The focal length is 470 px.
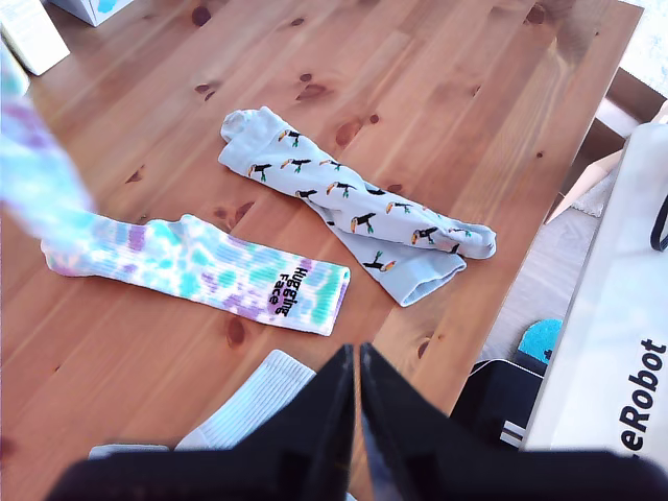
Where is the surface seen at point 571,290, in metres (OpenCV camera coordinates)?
(0.604, 0.090, 1.246)

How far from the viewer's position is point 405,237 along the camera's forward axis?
450 mm

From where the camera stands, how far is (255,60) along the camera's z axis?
2.002 ft

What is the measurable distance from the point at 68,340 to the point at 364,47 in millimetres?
482

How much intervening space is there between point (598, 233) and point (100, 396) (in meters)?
0.486

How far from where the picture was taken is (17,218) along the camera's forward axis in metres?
0.507

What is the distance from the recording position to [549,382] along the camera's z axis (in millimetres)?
397

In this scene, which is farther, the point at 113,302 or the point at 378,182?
the point at 378,182

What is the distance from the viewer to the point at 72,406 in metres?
0.412

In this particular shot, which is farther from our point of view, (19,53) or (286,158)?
(19,53)

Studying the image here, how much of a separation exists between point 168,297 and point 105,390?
0.096 metres

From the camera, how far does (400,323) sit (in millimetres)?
438

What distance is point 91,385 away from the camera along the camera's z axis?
420mm

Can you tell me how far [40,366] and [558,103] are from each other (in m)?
0.612

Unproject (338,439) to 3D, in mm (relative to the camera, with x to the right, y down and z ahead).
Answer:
(-1, 38, 98)

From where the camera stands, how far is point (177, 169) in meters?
0.531

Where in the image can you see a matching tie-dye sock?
(210, 266)

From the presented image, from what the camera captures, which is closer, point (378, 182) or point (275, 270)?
point (275, 270)
